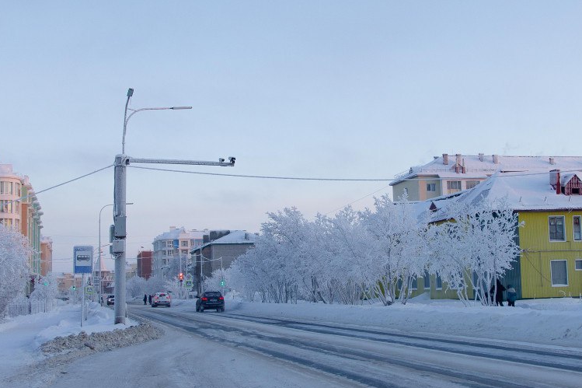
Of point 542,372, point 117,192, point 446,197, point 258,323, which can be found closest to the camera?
point 542,372

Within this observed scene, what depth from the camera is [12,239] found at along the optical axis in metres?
41.7

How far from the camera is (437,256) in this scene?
39.9 metres

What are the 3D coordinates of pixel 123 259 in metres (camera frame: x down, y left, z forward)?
(2.65, 6.81, 27.02)

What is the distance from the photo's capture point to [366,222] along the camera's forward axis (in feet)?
143

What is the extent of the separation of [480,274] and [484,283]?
18.1 ft

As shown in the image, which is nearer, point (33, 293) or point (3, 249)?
point (3, 249)

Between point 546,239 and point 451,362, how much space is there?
1420 inches

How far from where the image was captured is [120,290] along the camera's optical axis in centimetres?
2680

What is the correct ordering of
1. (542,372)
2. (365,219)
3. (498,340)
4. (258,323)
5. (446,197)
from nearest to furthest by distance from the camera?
(542,372), (498,340), (258,323), (365,219), (446,197)

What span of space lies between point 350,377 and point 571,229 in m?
40.1

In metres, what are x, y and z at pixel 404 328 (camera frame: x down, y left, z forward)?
(5.75, -4.84, 28.76)

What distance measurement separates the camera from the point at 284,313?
49.8 meters

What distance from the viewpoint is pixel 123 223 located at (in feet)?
87.1

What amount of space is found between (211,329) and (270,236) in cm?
2916

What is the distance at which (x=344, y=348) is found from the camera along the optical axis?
17408 millimetres

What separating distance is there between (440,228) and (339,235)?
7.84m

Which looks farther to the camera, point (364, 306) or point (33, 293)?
point (33, 293)

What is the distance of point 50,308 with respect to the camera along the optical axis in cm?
6851

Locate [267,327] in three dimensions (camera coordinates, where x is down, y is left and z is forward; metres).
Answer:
(5.83, 1.02, 29.12)

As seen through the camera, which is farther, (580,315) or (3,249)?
(3,249)

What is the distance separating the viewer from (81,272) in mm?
24002

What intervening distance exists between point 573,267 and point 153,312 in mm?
35123
